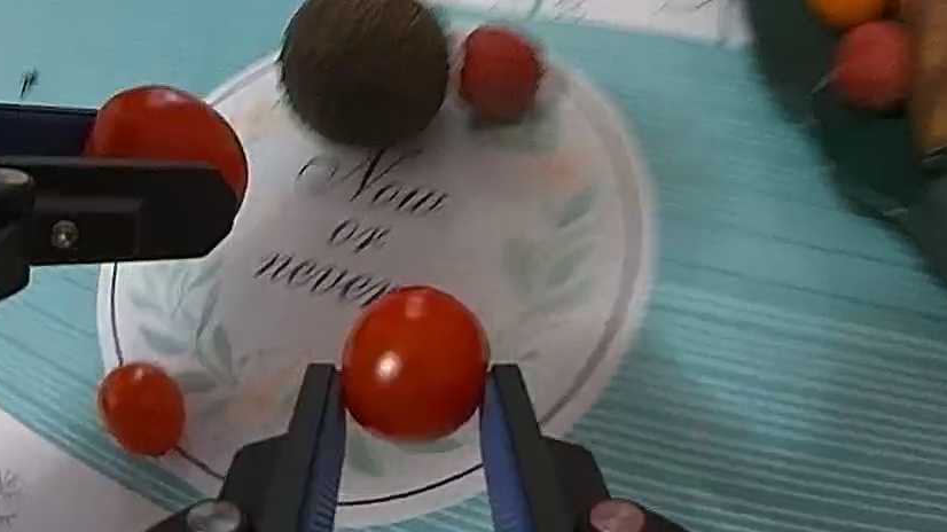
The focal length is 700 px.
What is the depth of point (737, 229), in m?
0.21
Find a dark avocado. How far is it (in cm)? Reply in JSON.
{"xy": [366, 59], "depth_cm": 21.7}
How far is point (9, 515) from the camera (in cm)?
20.4
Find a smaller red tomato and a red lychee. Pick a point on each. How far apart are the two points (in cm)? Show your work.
Smaller red tomato: pixel (415, 360), depth ~ 11.4 cm
Red lychee: pixel (499, 67), depth ~ 23.5 cm
Offset in the image plane ~ 7.8 cm
Depth offset = 23.5 - 11.4 = 12.1 cm
Distance = sqrt(offset in the image plane**2 + depth offset**2) = sqrt(7.8**2 + 12.1**2) = 14.4 cm
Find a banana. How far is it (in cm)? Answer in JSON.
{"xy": [938, 21], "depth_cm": 19.2}
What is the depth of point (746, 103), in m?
0.24
